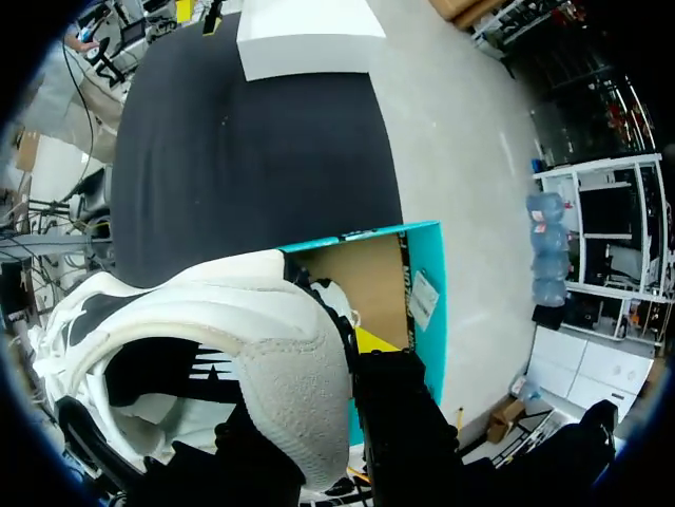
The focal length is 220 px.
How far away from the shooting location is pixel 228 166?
0.40 meters

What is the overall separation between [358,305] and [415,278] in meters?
0.13

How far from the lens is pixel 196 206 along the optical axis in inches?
15.19

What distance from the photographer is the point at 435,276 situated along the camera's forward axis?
0.35 metres

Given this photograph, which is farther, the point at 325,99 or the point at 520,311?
the point at 520,311

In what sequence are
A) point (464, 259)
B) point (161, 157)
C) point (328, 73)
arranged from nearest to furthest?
point (161, 157)
point (328, 73)
point (464, 259)

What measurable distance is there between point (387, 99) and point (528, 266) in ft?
7.17

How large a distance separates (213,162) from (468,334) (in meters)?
1.92

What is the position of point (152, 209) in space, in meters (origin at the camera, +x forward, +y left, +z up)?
(0.361, 0.413, 0.087)

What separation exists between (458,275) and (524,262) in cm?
96.6

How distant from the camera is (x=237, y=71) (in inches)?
14.93

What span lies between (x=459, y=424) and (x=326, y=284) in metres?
2.31

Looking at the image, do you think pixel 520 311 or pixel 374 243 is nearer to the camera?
pixel 374 243

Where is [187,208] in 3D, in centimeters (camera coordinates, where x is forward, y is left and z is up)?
(38.1, 31.5, 8.4)

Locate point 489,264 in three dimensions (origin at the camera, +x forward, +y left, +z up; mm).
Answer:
(1495, -1205, -123)

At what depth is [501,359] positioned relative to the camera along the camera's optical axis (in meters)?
1.64

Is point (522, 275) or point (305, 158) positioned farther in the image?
point (522, 275)

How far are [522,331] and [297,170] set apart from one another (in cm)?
264.6

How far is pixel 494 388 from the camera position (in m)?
1.66

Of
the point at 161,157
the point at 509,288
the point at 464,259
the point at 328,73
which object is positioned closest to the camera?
the point at 161,157

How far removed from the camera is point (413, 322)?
1.491 ft

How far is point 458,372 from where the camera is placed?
1.50m

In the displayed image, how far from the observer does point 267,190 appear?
41.7cm
